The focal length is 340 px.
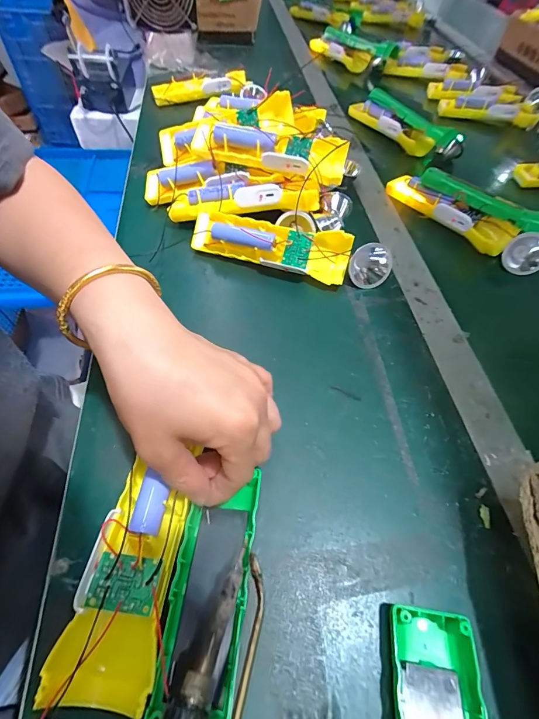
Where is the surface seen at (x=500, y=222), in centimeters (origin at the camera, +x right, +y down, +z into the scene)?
(26.7, -15.9, 39.7)

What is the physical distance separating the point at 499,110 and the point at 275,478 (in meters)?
0.755

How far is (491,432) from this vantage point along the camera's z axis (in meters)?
0.274

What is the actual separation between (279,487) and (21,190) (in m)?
0.261

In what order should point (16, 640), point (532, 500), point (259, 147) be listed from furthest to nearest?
point (259, 147)
point (16, 640)
point (532, 500)

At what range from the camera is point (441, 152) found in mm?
517

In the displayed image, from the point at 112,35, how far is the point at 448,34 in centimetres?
103.8

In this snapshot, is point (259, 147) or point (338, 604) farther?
point (259, 147)

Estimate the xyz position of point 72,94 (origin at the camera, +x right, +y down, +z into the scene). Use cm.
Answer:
(-87.3, -117.3, 151.4)

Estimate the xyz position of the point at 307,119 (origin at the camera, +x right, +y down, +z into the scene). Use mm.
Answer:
(45, -289, 412)

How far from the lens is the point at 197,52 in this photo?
0.679 metres

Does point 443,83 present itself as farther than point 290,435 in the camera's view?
Yes

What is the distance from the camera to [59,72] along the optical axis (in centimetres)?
146.7

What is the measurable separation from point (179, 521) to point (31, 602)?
0.146 m

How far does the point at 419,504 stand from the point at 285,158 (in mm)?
334

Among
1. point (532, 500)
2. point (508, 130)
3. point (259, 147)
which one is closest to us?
point (532, 500)

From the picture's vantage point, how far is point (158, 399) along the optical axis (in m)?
0.167

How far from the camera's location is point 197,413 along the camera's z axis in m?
0.170

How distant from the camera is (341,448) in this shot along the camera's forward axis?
0.261 m

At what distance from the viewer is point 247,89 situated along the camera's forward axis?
21.41 inches

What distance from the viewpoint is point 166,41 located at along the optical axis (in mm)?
615

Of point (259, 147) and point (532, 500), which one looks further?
point (259, 147)

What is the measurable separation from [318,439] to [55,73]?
200.9cm
